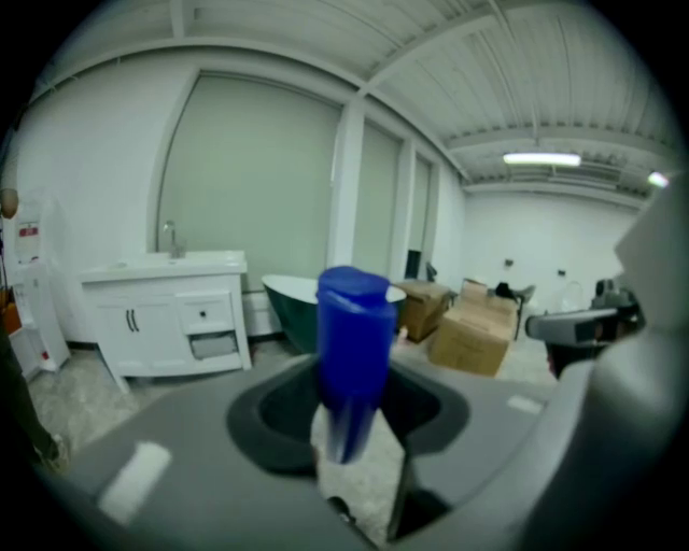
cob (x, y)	not visible
